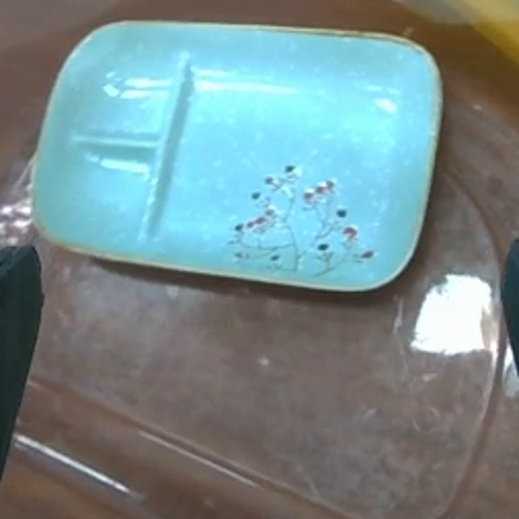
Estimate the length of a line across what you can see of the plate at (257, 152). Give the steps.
Physical size ≈ 13.5 cm
Edges: (221, 274), (252, 28)
Size in pixels = √((252 − 221)² + (274 − 28)²) = 248 px
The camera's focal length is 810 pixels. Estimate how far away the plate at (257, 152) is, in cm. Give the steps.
Depth = focal length × physical size ÷ size in pixels = 810 × 13.5 ÷ 248 = 44.1 cm
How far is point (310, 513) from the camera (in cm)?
37.7
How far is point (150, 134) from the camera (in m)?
0.453
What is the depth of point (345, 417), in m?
0.387
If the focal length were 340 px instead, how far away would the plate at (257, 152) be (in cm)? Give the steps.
Depth = focal length × physical size ÷ size in pixels = 340 × 13.5 ÷ 248 = 18.5 cm
